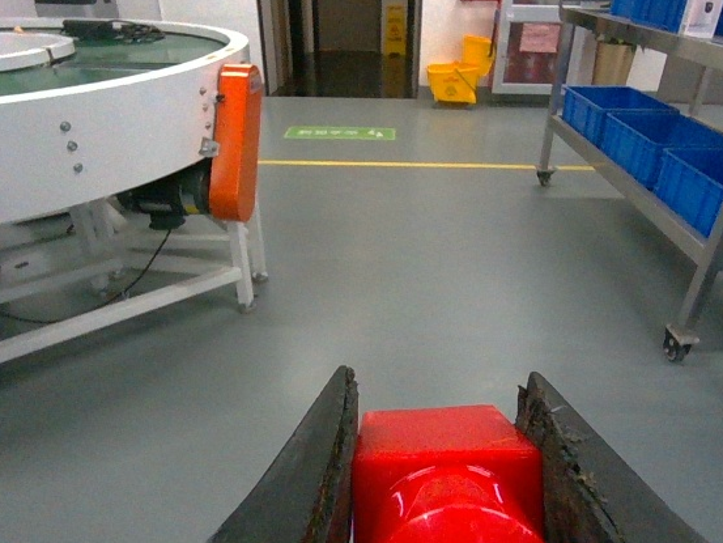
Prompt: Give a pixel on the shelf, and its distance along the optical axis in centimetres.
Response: column 722, row 216, 139.0 cm

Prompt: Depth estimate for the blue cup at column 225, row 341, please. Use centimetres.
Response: blue cup not visible

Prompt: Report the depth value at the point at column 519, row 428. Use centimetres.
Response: 9.9 cm

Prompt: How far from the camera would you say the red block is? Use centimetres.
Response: 8.1 cm

